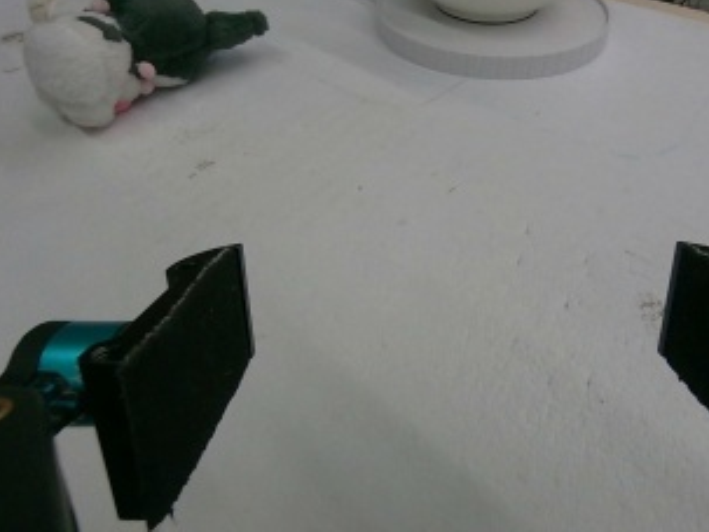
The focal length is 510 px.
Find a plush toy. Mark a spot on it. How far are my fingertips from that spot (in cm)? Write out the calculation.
Where the fingertips would meet: at (442, 279), depth ~ 11.2 cm
Plush toy: at (115, 50), depth ~ 26.6 cm
Ahead = object depth - fingertip depth = 26.6 - 11.2 = 15.4 cm
Right of the fingertips ~ -15.9 cm
Down from the fingertips ~ -11.1 cm
Straight-line distance = sqrt(ahead**2 + right**2 + down**2) = sqrt(15.4**2 + (-15.9)**2 + (-11.1)**2) = 24.8 cm
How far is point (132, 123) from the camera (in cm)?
28.5
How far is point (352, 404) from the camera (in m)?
0.164
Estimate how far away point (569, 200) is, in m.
0.230
